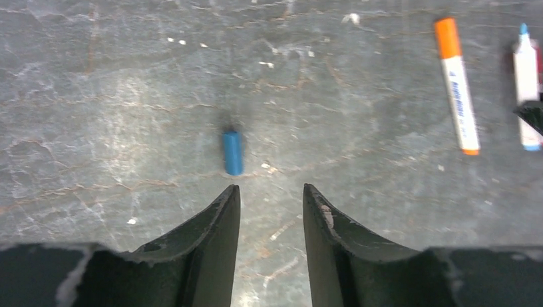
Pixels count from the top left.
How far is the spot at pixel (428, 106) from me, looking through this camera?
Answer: 24.5 cm
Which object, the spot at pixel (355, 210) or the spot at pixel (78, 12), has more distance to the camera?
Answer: the spot at pixel (355, 210)
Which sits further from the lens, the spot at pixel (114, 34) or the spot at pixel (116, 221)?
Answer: the spot at pixel (116, 221)
